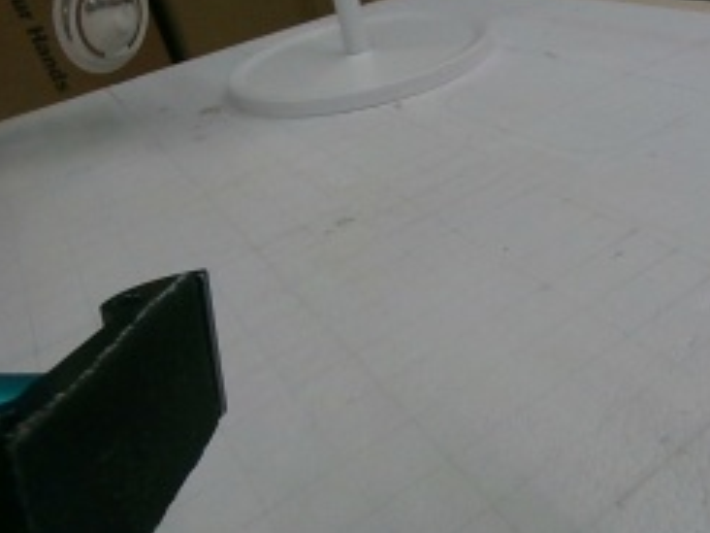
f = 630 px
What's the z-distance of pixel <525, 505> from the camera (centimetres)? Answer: 15.5cm
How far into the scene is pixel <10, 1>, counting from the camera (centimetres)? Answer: 149.5cm
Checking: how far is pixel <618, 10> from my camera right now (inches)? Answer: 19.1in
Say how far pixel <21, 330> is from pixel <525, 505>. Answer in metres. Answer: 0.226m
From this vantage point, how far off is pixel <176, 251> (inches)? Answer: 12.3in
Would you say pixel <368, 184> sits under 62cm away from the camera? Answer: yes
